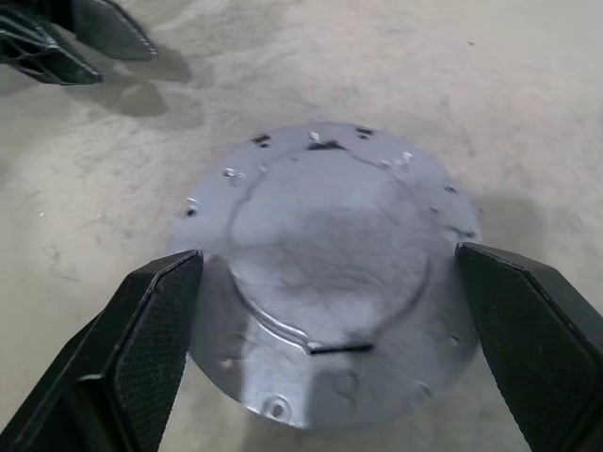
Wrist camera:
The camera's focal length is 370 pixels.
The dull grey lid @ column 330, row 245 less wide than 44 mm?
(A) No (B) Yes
(A)
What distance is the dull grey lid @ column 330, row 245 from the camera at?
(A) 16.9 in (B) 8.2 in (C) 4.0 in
(C)
